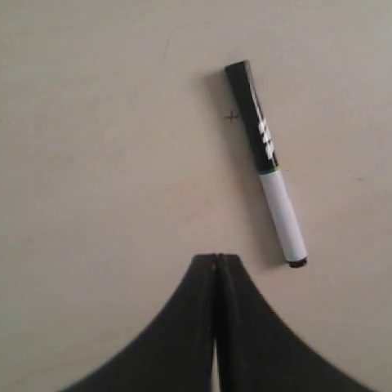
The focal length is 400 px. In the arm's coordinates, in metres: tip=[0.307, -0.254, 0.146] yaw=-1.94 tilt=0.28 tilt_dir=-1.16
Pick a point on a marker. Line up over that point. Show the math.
Marker: at (266, 161)
Going straight down, the gripper lands at: (170, 186)
Offset right in the image: about 0.065 m
Offset up in the image: about 0.017 m
Image right, in the arm's axes = (cos(yaw), sin(yaw)) = (cos(-1.94), sin(-1.94)) = (-0.361, -0.933)
Image up, in the arm's axes = (-sin(yaw), cos(yaw)) = (0.933, -0.361)
Move = offset right * image right + offset up * image up = 0.065 * (-0.361, -0.933) + 0.017 * (0.933, -0.361) = (-0.008, -0.067) m
New position = tip + move = (0.307, -0.254) + (-0.008, -0.067) = (0.299, -0.321) m
Length of the move = sqrt((-0.008)^2 + (-0.067)^2) = 0.067 m
Lined up already (within 0.02 m)? 0.067 >= 0.02, so no
